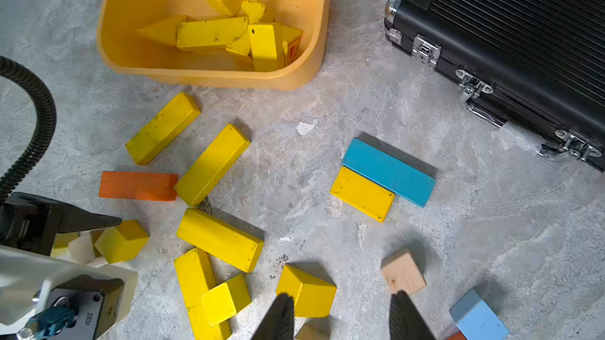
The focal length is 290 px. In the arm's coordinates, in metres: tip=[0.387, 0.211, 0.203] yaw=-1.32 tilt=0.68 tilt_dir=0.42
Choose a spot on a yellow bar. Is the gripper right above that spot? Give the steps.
Yellow bar: pixel (357, 190)
Going straight down, the gripper lands at: (361, 242)
Offset right in the picture ≈ -0.003 m
Offset up in the picture ≈ 0.047 m
Picture right, in the arm's axes = (cos(yaw), sin(yaw)) = (cos(-1.32), sin(-1.32)) = (0.248, -0.969)
Picture up, in the arm's axes = (-sin(yaw), cos(yaw)) = (0.969, 0.248)
Move = offset right × picture right + offset up × picture up = -0.003 × (0.248, -0.969) + 0.047 × (0.969, 0.248) = (0.045, 0.015) m
Goal = tip + move = (0.387, 0.211) + (0.045, 0.015) = (0.432, 0.226) m
Distance to move = √(0.045² + 0.015²) = 0.047 m
Lined up (within 0.02 m)? 0.047 ≥ 0.02, so no
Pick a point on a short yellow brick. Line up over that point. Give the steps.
Short yellow brick: pixel (235, 247)
Going straight down, the gripper lands at: (361, 242)
Offset right in the picture ≈ -0.128 m
Offset up in the picture ≈ -0.005 m
Picture right, in the arm's axes = (cos(yaw), sin(yaw)) = (cos(-1.32), sin(-1.32)) = (0.248, -0.969)
Picture up, in the arm's axes = (-sin(yaw), cos(yaw)) = (0.969, 0.248)
Move = offset right × picture right + offset up × picture up = -0.128 × (0.248, -0.969) + (-0.005) × (0.969, 0.248) = (-0.037, 0.123) m
Goal = tip + move = (0.387, 0.211) + (-0.037, 0.123) = (0.350, 0.334) m
Distance to move = √((-0.037)² + 0.123²) = 0.128 m
Lined up before moving (within 0.02 m)? 0.128 ≥ 0.02, so no
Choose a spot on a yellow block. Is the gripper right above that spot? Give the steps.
Yellow block: pixel (181, 110)
Going straight down, the gripper lands at: (361, 242)
Offset right in the picture ≈ -0.203 m
Offset up in the picture ≈ 0.133 m
Picture right, in the arm's axes = (cos(yaw), sin(yaw)) = (cos(-1.32), sin(-1.32)) = (0.248, -0.969)
Picture up, in the arm's axes = (-sin(yaw), cos(yaw)) = (0.969, 0.248)
Move = offset right × picture right + offset up × picture up = -0.203 × (0.248, -0.969) + 0.133 × (0.969, 0.248) = (0.079, 0.230) m
Goal = tip + move = (0.387, 0.211) + (0.079, 0.230) = (0.466, 0.441) m
Distance to move = √(0.079² + 0.230²) = 0.243 m
Lined up (within 0.02 m)? 0.243 ≥ 0.02, so no
